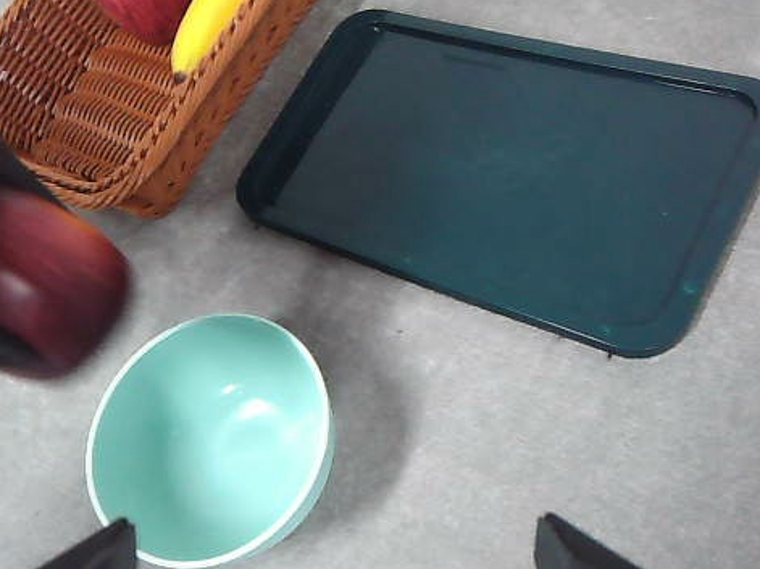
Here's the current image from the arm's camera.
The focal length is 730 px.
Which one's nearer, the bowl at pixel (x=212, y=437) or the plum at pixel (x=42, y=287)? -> the plum
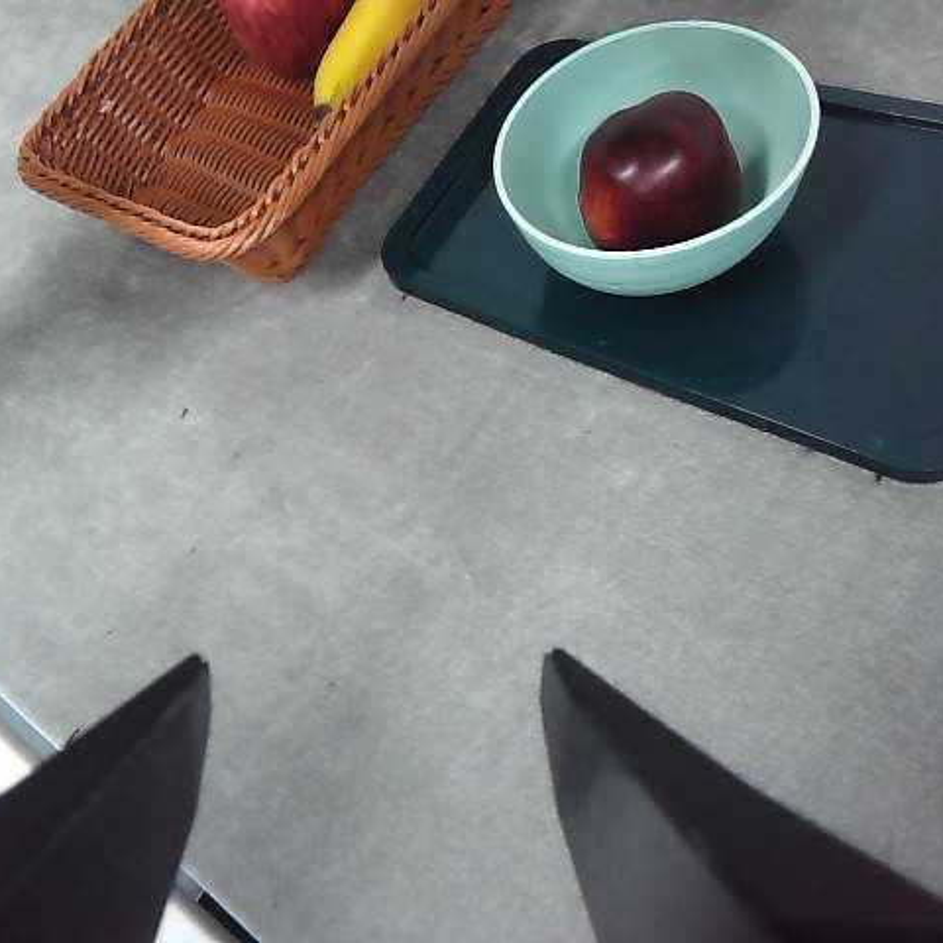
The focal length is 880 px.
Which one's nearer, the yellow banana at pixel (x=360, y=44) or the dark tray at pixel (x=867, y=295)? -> the dark tray
